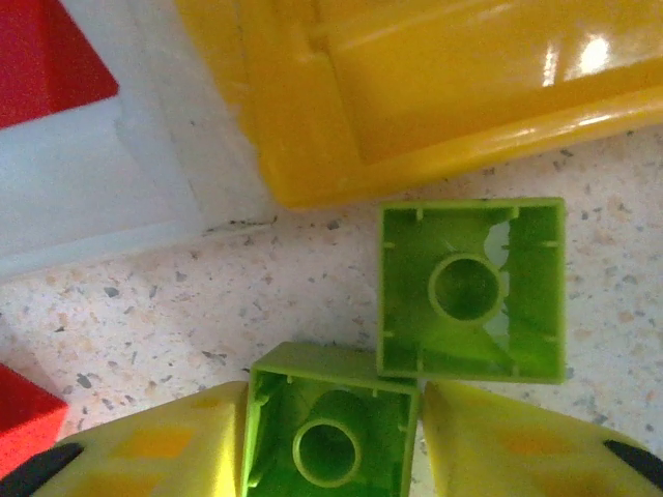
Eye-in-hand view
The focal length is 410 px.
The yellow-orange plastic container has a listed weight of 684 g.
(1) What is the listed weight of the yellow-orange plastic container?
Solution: 684 g
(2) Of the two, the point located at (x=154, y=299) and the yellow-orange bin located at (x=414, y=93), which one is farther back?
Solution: the point located at (x=154, y=299)
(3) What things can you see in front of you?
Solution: I can see two green toy bricks, part of a yellow-orange plastic tray or bin, a whitish translucent container, red objects at the left edge, and my yellow gripper fingers.
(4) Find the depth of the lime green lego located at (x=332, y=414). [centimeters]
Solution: around 8 centimetres
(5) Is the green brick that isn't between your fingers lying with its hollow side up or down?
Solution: Its hollow side is facing up, showing the round tube inside.
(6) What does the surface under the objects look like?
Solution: It is a pale surface speckled with small grey and brown flecks.
